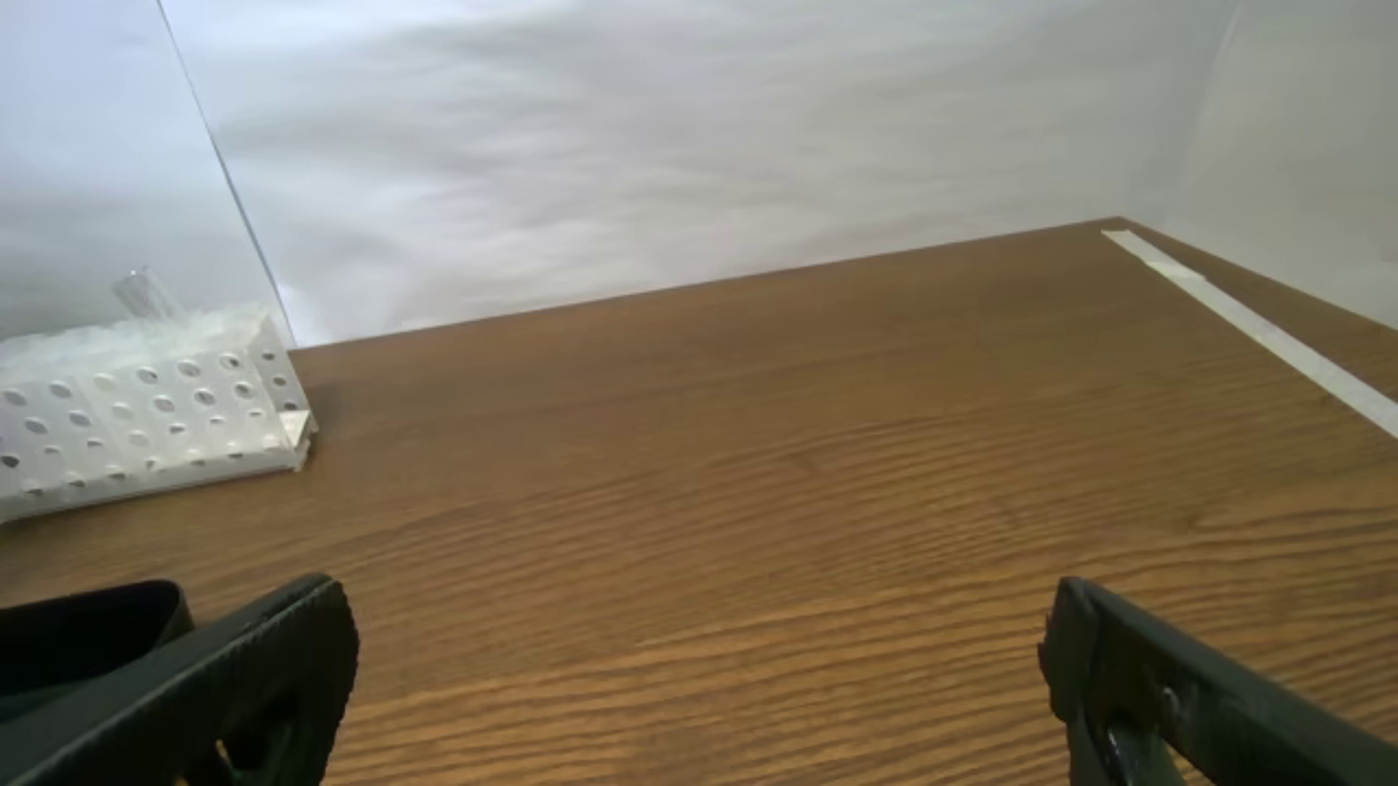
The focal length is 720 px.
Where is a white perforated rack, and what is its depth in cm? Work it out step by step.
Pixel: (147, 405)
Edges: (131, 322), (160, 490)
Size in the image = √((160 - 131)² + (490 - 322)²) = 170 px
Real size ≈ 10.5 cm
Depth = focal length × real size / size in the image = 720 × 10.5 / 170 = 44.5 cm
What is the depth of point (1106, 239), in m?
0.669
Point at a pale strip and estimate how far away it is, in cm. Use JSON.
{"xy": [1307, 361], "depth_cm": 46.2}
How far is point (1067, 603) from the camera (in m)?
0.092
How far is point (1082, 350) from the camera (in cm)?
49.8
